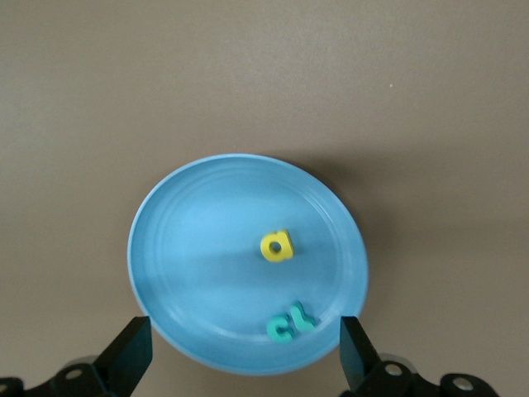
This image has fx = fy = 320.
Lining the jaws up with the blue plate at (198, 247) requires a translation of 5 cm left and 1 cm up.
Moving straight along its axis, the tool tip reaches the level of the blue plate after 12 cm.
